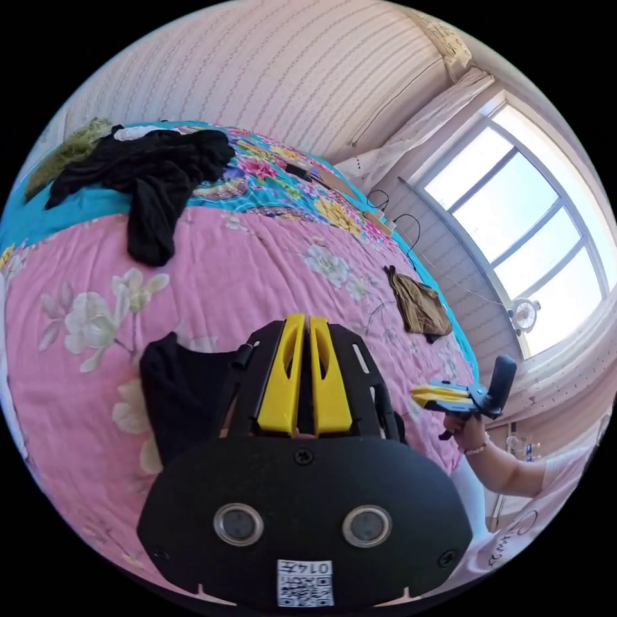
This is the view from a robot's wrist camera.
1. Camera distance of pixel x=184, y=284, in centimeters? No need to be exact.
about 21cm
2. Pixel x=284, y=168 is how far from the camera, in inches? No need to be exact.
about 25in
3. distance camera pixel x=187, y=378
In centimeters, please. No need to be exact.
about 17cm
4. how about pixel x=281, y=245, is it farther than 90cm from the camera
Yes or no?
no
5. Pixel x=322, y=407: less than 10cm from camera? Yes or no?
yes
